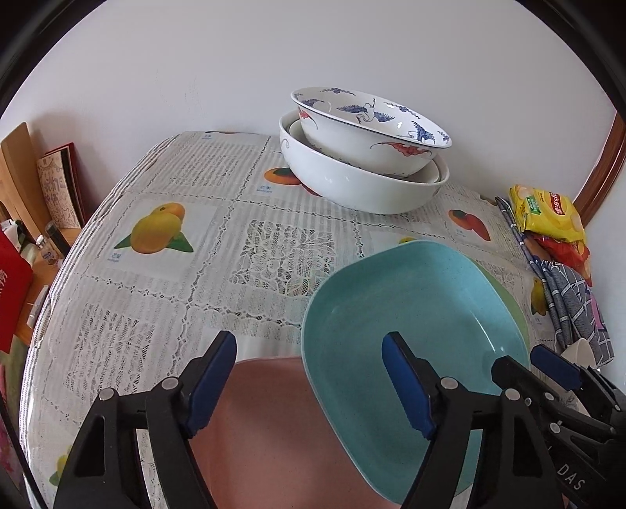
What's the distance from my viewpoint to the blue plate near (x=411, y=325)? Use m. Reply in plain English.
The camera sees the blue plate near (x=411, y=325) at a depth of 0.138 metres.

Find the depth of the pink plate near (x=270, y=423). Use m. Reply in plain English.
The depth at the pink plate near (x=270, y=423) is 0.119 metres.

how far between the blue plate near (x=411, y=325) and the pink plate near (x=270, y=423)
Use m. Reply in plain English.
The direct distance between the blue plate near (x=411, y=325) and the pink plate near (x=270, y=423) works out to 0.103 metres.

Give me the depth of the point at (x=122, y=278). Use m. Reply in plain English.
From the viewpoint of this photo, the point at (x=122, y=278) is 0.160 metres away.

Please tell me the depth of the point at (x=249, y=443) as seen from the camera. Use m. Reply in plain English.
The point at (x=249, y=443) is at a depth of 0.112 metres.

